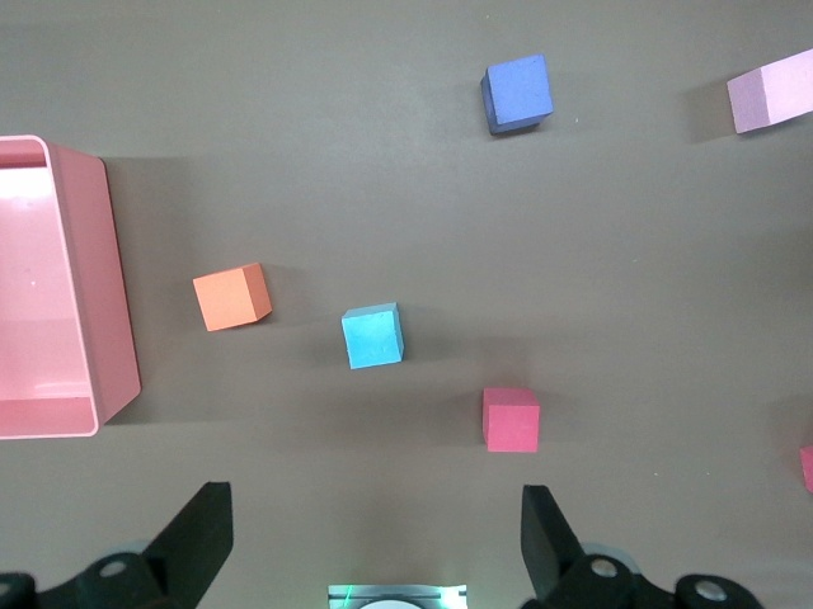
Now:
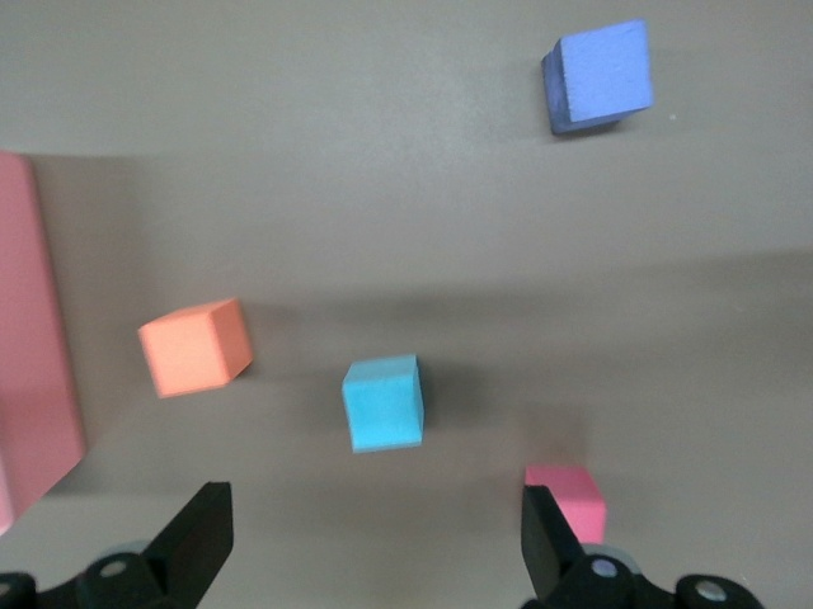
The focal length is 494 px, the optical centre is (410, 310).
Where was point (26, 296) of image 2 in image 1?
[104, 262]
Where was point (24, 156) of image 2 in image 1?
[101, 159]
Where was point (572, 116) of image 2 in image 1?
[498, 120]
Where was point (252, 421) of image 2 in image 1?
[272, 359]
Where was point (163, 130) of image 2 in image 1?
[205, 137]
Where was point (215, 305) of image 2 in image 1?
[245, 265]
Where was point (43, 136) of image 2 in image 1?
[117, 144]
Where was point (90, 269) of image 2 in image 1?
[149, 243]
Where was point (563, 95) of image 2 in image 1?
[492, 106]
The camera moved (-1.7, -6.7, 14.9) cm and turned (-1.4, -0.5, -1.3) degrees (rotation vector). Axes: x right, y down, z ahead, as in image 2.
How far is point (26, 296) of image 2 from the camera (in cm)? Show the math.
Same point in image 1: (104, 262)
Lens distortion: small
Without the rotation = (104, 262) rotated by (1.4, 0.5, 1.3) degrees = (110, 243)
Parallax in x = 110 - 26 = 84 px
Pixels from centre = 110 - 410 = -300 px
Depth = (focal length * move right - pixels from centre * move ahead) / parallax = (494 * (-1.7) - (-300) * 14.9) / 84 = (-839.8 - (-4470)) / 84 = 3630.2 / 84 = 43.2 cm
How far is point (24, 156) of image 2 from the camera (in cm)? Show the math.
Same point in image 1: (101, 159)
Lens distortion: small
Without the rotation = (101, 159) rotated by (1.4, 0.5, 1.3) degrees = (108, 140)
Parallax in x = 108 - 24 = 84 px
Pixels from centre = 108 - 410 = -302 px
Depth = (focal length * move right - pixels from centre * move ahead) / parallax = (494 * (-1.7) - (-302) * 14.9) / 84 = (-839.8 - (-4499.8)) / 84 = 3660 / 84 = 43.6 cm
